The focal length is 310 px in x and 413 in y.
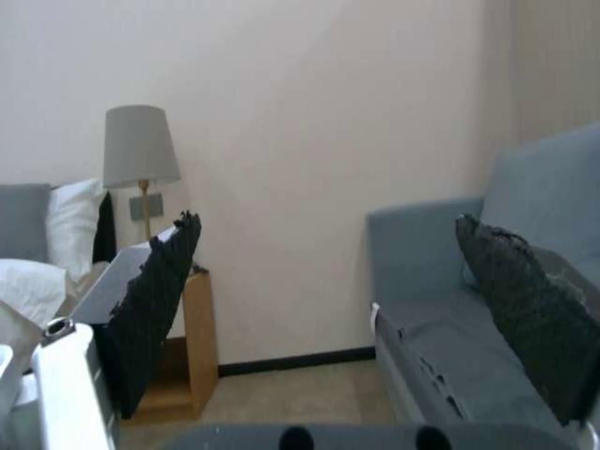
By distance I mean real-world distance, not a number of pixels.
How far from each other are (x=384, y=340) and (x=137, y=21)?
1622 millimetres

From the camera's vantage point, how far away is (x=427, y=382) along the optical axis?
2.233ft

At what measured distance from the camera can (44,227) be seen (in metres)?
1.280

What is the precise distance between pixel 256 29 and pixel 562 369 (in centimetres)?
165.3

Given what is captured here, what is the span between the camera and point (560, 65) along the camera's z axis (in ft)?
4.002

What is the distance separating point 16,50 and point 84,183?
0.636 metres

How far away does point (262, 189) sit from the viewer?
5.136 ft

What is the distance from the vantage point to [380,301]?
49.73 inches

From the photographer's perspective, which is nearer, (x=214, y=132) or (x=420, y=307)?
(x=420, y=307)

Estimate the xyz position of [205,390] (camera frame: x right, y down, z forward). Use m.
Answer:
(-0.432, 0.568, 1.385)

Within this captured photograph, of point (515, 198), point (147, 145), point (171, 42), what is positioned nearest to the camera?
point (515, 198)

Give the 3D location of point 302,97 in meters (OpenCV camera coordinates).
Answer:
(0.013, -0.484, 1.529)

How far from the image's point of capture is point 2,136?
1578mm

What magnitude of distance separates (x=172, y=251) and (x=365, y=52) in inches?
62.72

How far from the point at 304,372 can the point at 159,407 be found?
666 millimetres

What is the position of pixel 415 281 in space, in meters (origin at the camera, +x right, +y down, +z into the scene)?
(0.516, 0.188, 1.359)

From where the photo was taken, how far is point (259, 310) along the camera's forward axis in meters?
1.583

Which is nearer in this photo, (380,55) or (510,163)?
(510,163)

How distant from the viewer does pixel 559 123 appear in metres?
1.252

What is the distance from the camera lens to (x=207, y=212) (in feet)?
5.193

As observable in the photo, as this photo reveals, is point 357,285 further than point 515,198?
Yes

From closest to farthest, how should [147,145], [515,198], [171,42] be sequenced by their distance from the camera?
[515,198] < [147,145] < [171,42]

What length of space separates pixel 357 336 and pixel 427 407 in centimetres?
91.2
